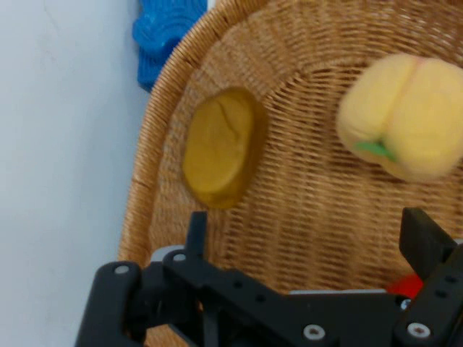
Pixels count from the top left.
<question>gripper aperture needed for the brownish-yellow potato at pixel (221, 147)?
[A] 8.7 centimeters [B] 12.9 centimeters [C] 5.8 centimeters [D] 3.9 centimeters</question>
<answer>C</answer>
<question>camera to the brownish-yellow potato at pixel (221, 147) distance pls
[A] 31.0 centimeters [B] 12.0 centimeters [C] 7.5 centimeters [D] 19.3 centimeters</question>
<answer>A</answer>
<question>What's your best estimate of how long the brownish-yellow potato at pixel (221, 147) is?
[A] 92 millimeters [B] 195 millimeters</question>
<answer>A</answer>
